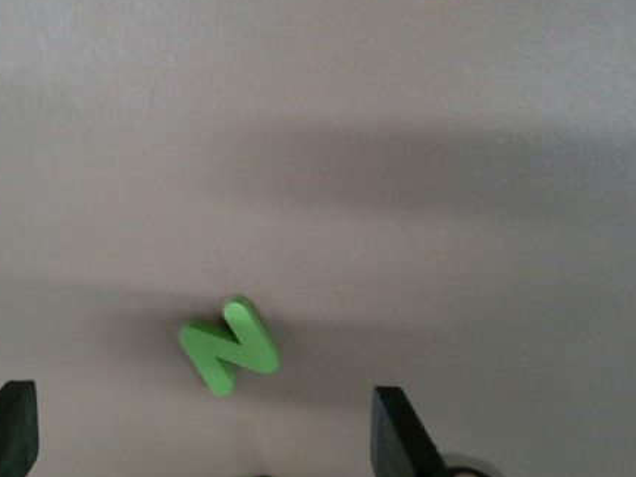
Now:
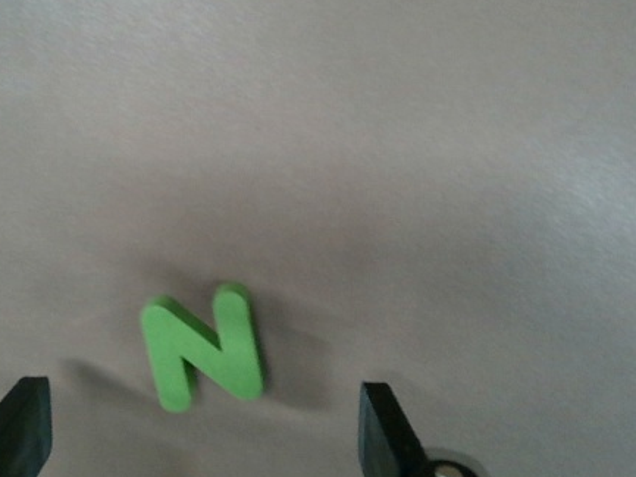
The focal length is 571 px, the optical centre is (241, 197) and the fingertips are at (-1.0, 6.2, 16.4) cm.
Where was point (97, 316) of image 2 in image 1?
[148, 345]
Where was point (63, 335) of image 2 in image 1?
[132, 366]
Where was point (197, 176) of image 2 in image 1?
[182, 233]
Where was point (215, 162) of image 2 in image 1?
[191, 219]
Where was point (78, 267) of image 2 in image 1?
[126, 318]
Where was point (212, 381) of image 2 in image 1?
[243, 368]
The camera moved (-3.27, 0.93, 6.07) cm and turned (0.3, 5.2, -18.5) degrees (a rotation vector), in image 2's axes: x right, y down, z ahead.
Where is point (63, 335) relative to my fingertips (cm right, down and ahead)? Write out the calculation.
Match in image 1: (132, 366)
Lens distortion: small
Corrected for the turn = (132, 366) rotated by (-0.3, -5.2, 18.5) degrees = (28, 321)
Disparity in x = 28 - 63 = -35 px
Pixels from centre = 28 - 241 = -213 px
Depth = (focal length * move right - pixels from centre * move ahead) / disparity = (571 * (-3.27) - (-213) * 6.07) / (-35) = (-1867.17 - (-1292.91)) / (-35) = -574.26 / (-35) = 16.4 cm
Right of the camera = (x - centre x) * depth / focal length = (63 - 241) * 16.4 / 571 = -5.1 cm
Down from the camera = (y - centre y) * depth / focal length = (335 - 197) * 16.4 / 571 = 4.0 cm
From the fingertips = (right, down, depth) - fingertips = (-5.1, 4.0, 16.4) - (-1.0, 6.2, 16.4) = (-4.1, -2.2, 0.0) cm
Would closing now pinch that exact spot? no
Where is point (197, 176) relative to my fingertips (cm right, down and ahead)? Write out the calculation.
Match in image 1: (182, 233)
Lens distortion: small
Corrected for the turn = (182, 233) rotated by (-0.3, -5.2, 18.5) degrees = (121, 207)
Disparity in x = 121 - 197 = -76 px
Pixels from centre = 121 - 241 = -120 px
Depth = (focal length * move right - pixels from centre * move ahead) / disparity = (571 * (-3.27) - (-120) * 6.07) / (-76) = (-1867.17 - (-728.4)) / (-76) = -1138.77 / (-76) = 15.0 cm
Right of the camera = (x - centre x) * depth / focal length = (197 - 241) * 15.0 / 571 = -1.2 cm
Down from the camera = (y - centre y) * depth / focal length = (176 - 197) * 15.0 / 571 = -0.6 cm
From the fingertips = (right, down, depth) - fingertips = (-1.2, -0.6, 15.0) - (-1.0, 6.2, 16.4) = (-0.2, -6.8, -1.4) cm
Would closing now pinch that exact spot? no
